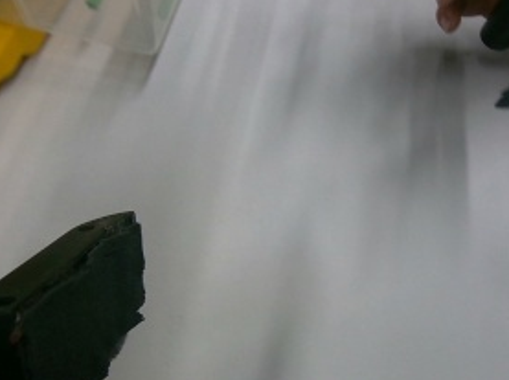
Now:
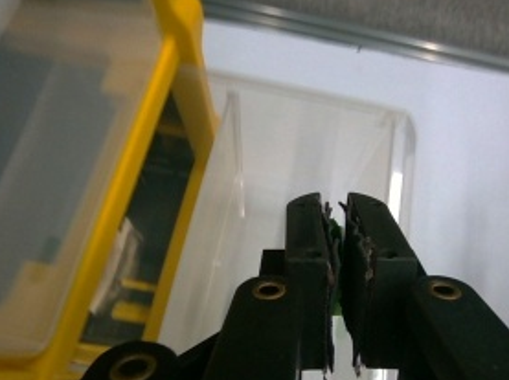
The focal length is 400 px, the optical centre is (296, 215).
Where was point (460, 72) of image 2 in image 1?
out of view
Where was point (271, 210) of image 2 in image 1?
out of view
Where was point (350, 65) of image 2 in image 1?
out of view
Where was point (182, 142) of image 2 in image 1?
out of view
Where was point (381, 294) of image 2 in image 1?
out of view
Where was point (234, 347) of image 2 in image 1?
on the gripper
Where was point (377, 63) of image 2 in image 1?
out of view
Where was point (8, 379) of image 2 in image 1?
out of view
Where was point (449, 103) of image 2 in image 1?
out of view
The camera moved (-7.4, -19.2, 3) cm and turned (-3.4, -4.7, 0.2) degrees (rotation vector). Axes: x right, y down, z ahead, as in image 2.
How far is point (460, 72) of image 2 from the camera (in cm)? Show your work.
In image 1: out of view, so can't triangulate
Depth by eye ≈ 30.5 cm
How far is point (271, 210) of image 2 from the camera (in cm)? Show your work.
In image 1: out of view, so can't triangulate
Depth by eye ≈ 25.3 cm
